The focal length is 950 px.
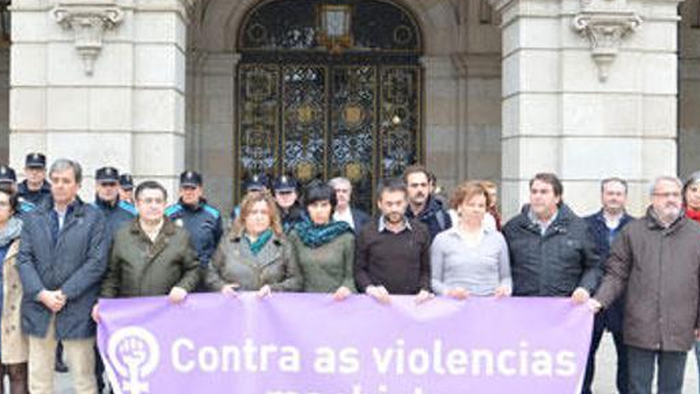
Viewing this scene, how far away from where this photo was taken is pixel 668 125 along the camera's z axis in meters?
11.4

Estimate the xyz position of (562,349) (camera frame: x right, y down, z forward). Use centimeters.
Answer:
(132, 95, 605)

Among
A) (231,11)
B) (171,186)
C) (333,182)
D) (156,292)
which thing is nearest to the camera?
(156,292)

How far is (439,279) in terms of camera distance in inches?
245

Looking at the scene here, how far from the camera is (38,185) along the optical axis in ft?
25.9

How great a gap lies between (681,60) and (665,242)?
12113 millimetres

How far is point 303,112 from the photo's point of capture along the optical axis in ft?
54.5

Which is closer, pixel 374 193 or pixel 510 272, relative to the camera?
pixel 510 272

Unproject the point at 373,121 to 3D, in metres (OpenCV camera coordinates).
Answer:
(0.40, -1.33, 16.74)

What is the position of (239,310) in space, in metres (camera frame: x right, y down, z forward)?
(-0.68, 0.70, 5.88)

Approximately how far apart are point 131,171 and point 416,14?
7.54 m

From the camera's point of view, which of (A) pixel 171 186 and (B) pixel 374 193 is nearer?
(A) pixel 171 186

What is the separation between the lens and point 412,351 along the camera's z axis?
5.98 metres

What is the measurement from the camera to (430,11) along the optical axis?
16.5m

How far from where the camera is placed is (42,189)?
792 cm

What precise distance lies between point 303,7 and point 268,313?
1158cm

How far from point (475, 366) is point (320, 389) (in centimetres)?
97

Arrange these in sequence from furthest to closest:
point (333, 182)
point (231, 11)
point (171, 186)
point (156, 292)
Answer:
point (231, 11)
point (171, 186)
point (333, 182)
point (156, 292)

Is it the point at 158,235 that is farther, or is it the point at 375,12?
the point at 375,12

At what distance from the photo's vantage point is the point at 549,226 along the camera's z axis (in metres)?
6.39

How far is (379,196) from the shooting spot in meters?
6.49

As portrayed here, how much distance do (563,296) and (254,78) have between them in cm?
1108

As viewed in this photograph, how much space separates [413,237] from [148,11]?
225 inches
